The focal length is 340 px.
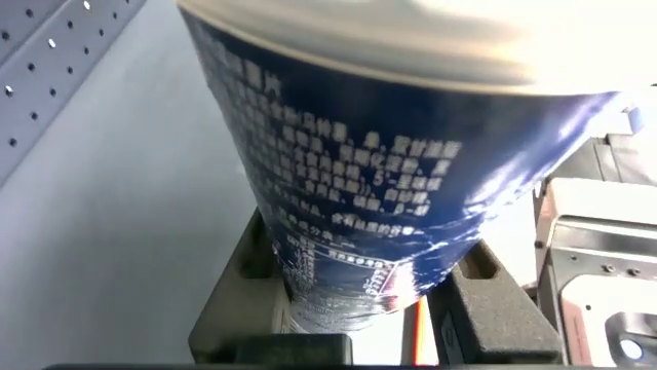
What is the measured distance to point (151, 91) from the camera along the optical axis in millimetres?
289

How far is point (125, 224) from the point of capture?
0.758 feet

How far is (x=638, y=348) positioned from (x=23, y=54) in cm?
58.4

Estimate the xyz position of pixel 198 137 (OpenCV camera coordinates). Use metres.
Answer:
(-0.101, -0.043, 0.267)

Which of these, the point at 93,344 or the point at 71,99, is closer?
the point at 93,344

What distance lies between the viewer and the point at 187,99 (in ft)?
0.940

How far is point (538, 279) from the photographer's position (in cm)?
40.1

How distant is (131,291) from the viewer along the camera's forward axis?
211mm

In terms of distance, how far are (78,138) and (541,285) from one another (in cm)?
48.6

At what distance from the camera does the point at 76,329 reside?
19.9 cm

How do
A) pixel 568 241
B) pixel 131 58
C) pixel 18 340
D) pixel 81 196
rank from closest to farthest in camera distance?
pixel 18 340 → pixel 81 196 → pixel 131 58 → pixel 568 241

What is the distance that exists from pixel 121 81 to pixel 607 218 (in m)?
0.522

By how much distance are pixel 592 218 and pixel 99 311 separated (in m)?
0.481

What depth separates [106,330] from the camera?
7.85 inches

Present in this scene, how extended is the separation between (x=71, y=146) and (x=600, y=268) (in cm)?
52.6

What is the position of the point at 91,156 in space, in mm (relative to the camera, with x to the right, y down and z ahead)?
(-177, -27, 254)

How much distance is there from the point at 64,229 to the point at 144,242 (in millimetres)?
56

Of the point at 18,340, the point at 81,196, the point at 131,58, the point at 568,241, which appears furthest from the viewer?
the point at 568,241

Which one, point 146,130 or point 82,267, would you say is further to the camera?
point 146,130

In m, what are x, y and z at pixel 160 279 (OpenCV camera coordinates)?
(-0.105, 0.055, 0.215)

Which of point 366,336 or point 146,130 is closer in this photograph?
point 366,336

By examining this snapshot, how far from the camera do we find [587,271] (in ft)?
1.220

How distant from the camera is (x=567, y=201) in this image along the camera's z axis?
15.56 inches
